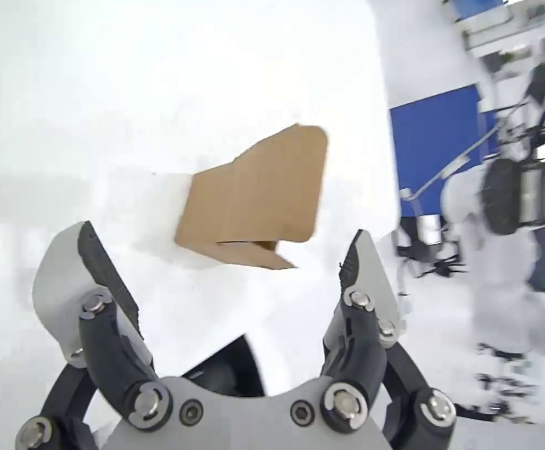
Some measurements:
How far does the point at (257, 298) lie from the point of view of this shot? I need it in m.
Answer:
Approx. 0.354 m
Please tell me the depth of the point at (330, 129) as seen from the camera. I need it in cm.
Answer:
Approx. 51.3 cm
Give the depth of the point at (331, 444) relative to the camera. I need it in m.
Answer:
Approx. 0.053 m
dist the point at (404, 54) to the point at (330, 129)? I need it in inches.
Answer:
Approx. 134.0 in
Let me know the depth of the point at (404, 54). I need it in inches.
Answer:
Approx. 120.7 in
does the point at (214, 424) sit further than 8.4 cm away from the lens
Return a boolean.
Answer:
False
